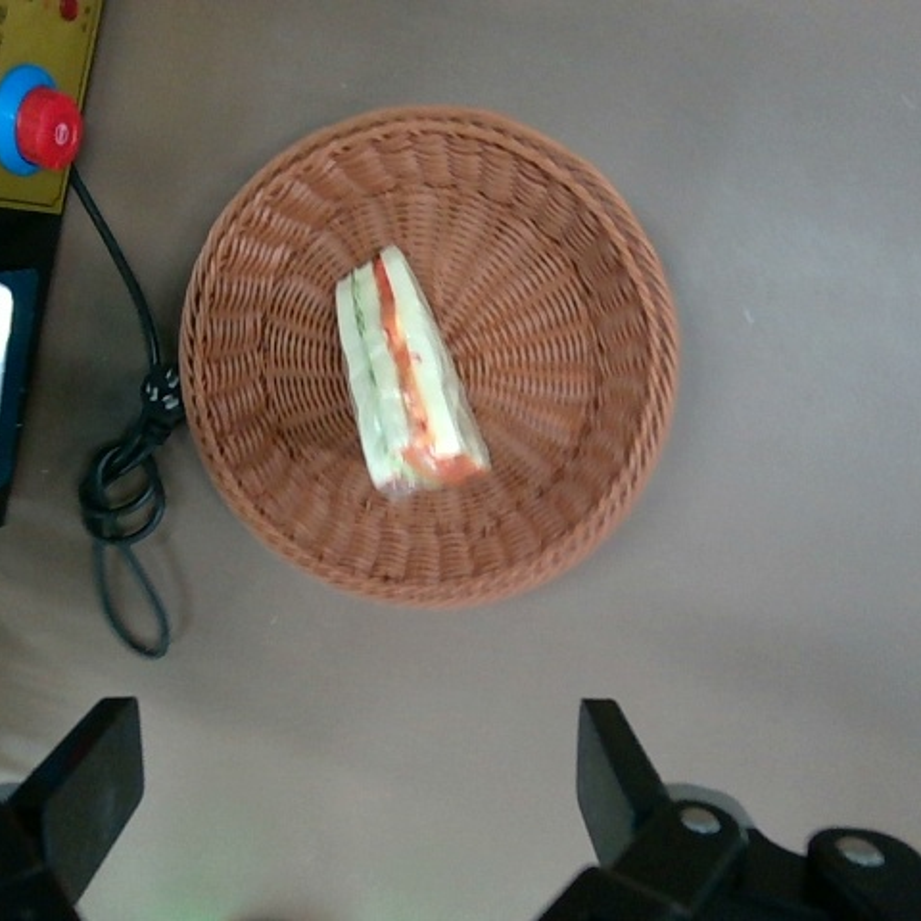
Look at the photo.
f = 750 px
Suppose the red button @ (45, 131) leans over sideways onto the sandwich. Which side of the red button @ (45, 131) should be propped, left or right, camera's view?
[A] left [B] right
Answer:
B
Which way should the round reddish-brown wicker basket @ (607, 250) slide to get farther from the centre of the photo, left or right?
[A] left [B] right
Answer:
B
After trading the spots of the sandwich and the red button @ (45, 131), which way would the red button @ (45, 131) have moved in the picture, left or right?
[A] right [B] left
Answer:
A
